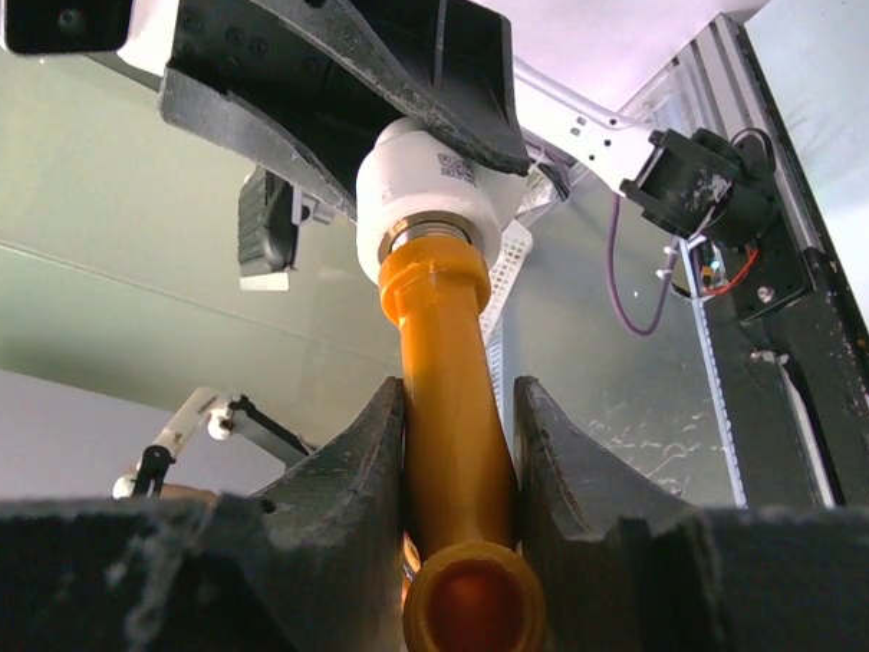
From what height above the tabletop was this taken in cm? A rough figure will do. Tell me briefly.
The lens's height over the tabletop is 47 cm.
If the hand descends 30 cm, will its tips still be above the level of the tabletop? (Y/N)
Y
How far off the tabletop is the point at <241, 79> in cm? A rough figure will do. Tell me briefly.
Relative to the tabletop, the height of the point at <241, 79> is 47 cm.
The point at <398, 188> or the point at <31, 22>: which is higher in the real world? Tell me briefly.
Of the point at <398, 188> and the point at <31, 22>, the point at <31, 22> is higher.
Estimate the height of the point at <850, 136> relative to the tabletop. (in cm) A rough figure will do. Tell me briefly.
Relative to the tabletop, the height of the point at <850, 136> is 0 cm.
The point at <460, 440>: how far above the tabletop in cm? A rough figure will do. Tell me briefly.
The point at <460, 440> is 42 cm above the tabletop.
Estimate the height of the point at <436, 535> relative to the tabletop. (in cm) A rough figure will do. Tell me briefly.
The point at <436, 535> is 42 cm above the tabletop.
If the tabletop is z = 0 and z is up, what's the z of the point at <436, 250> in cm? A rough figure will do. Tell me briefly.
Relative to the tabletop, the height of the point at <436, 250> is 42 cm.
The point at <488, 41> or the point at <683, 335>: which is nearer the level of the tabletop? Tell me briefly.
Of the point at <488, 41> and the point at <683, 335>, the point at <683, 335> is lower.
